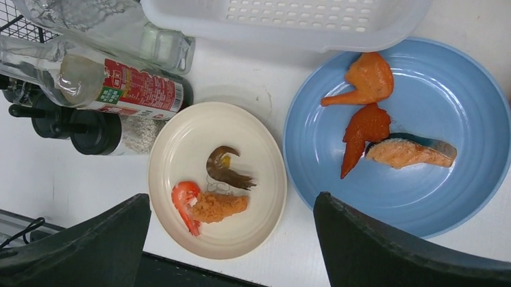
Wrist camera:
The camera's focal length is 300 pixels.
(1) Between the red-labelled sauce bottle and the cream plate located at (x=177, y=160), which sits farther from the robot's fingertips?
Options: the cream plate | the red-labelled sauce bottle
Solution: the cream plate
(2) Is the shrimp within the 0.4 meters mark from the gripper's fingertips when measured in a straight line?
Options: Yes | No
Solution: Yes
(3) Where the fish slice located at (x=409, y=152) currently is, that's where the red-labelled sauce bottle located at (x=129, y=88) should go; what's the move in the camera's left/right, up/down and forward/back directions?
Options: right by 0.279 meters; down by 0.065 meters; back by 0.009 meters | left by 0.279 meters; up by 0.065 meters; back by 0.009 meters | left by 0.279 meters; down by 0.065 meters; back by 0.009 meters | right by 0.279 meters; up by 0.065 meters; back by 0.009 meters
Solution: right by 0.279 meters; down by 0.065 meters; back by 0.009 meters
